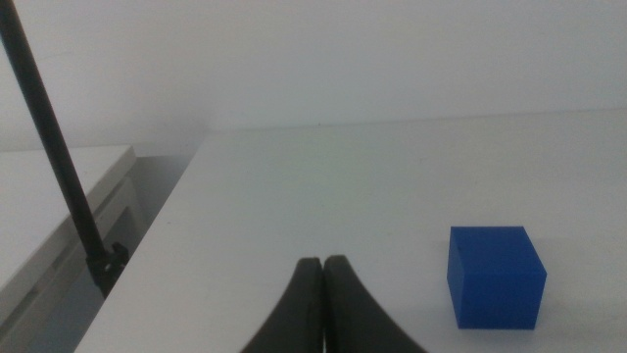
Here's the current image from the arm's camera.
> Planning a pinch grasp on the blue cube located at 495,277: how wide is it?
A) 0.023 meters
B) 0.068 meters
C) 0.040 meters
B
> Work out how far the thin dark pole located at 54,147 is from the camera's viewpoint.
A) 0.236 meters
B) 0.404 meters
B
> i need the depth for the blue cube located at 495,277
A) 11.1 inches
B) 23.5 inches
A
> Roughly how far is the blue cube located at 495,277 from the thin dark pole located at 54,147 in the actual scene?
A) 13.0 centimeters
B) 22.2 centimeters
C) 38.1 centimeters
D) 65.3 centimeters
C
